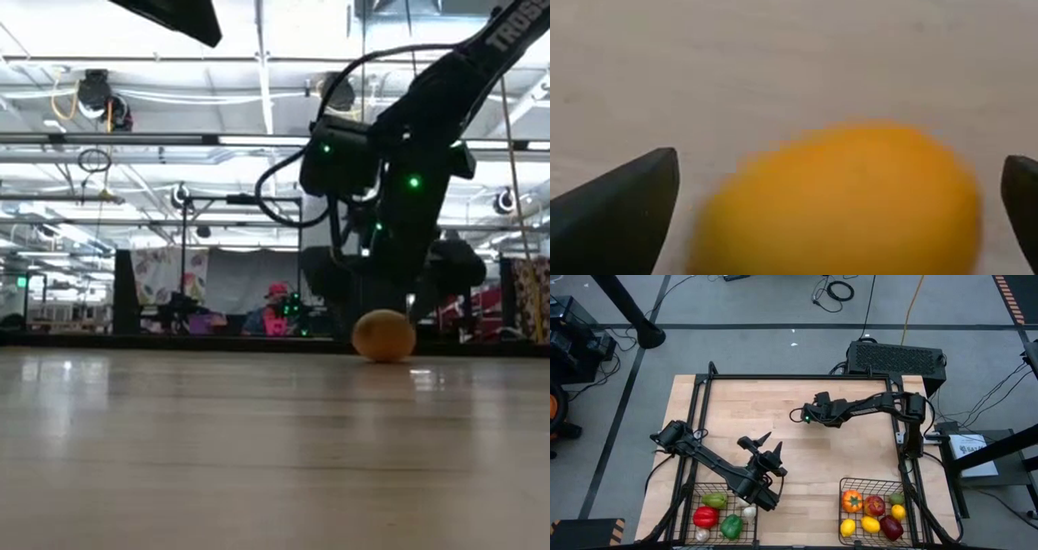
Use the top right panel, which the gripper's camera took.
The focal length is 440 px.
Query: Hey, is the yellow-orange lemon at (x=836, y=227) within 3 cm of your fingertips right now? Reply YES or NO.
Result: YES
